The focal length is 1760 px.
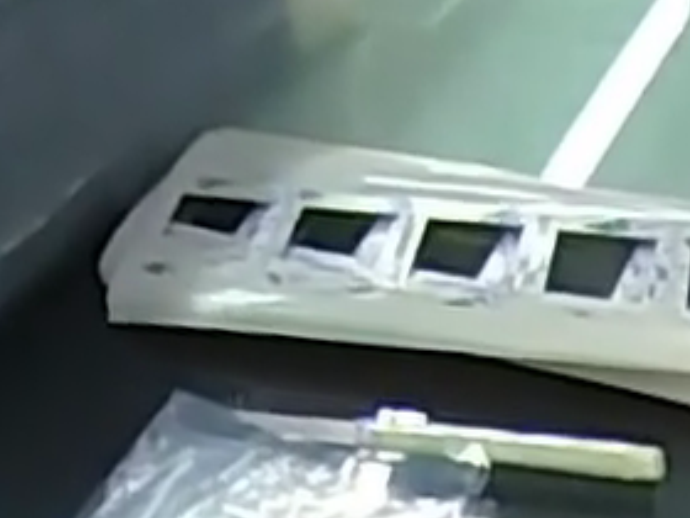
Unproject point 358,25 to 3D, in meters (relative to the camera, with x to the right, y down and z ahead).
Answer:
(0.005, -0.091, 0.693)

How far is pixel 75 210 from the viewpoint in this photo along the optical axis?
20.54 inches

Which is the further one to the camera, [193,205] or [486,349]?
[193,205]

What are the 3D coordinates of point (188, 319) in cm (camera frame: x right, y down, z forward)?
(-4.5, 1.7, 50.3)

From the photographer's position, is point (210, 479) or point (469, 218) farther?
point (469, 218)

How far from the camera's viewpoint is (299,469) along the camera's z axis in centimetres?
38.3

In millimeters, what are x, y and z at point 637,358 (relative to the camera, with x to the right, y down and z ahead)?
(78, 27, 479)

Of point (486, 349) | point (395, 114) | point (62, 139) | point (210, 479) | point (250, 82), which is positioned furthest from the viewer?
point (395, 114)

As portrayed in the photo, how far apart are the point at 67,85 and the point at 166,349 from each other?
0.10 meters

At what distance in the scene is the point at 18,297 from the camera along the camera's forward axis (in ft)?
1.63

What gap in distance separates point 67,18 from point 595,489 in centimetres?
21.2

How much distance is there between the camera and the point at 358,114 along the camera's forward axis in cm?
69.3

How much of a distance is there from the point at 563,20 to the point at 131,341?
298 mm

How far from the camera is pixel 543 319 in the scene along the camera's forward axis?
483 mm

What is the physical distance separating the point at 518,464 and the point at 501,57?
0.30 meters

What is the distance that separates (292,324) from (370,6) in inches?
9.39

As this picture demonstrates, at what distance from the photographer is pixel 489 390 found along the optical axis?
480 millimetres

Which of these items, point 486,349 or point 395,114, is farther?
point 395,114

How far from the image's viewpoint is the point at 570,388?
48.1cm

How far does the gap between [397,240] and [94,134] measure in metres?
0.11

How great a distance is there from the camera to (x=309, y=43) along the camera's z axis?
66.9 centimetres

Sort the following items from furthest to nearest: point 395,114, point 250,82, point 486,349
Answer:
point 395,114 > point 250,82 > point 486,349

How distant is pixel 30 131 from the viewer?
0.52 m
